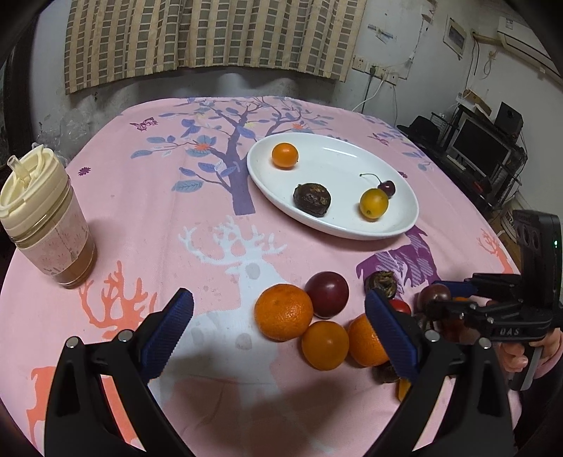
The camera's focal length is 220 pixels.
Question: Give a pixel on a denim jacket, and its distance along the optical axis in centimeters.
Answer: I don't see the denim jacket anywhere in the frame.

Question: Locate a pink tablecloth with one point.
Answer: (147,218)

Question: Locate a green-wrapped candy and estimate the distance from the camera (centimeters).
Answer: This photo doesn't show any green-wrapped candy.

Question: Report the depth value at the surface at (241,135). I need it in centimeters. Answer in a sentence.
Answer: It's about 38.2 cm away.

